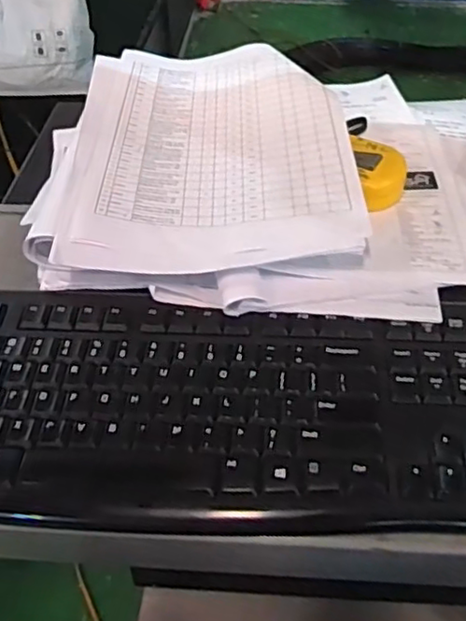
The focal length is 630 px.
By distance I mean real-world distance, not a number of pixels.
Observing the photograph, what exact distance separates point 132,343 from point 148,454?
0.253 ft

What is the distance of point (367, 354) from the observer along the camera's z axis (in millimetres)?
411

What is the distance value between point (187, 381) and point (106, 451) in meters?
0.061

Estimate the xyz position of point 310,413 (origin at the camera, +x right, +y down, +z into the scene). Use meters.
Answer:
(0.047, 0.059, 0.390)

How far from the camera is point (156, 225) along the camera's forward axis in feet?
1.502

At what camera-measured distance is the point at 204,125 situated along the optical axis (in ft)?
1.803

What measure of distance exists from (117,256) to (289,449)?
0.567 ft

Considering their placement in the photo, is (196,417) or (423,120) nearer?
(196,417)

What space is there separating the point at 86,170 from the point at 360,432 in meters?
0.278

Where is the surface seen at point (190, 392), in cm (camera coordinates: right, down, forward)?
(-2.5, 4.8, 40.4)

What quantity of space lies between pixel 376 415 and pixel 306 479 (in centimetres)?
5.8

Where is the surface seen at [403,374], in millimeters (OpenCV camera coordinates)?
(108, 38, 401)

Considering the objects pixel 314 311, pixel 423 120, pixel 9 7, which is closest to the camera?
pixel 314 311

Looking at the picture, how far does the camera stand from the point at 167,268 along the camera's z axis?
1.444ft

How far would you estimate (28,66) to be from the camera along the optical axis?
0.753 metres

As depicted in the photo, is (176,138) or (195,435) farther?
(176,138)

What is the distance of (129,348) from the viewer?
0.427 metres

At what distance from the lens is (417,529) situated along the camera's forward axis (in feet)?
1.188

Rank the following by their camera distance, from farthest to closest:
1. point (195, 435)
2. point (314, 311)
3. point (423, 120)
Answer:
point (423, 120), point (314, 311), point (195, 435)

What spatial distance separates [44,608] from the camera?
1404mm

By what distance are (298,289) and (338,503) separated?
0.466 feet

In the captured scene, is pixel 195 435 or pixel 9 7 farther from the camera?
pixel 9 7

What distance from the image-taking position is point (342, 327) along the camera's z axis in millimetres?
424
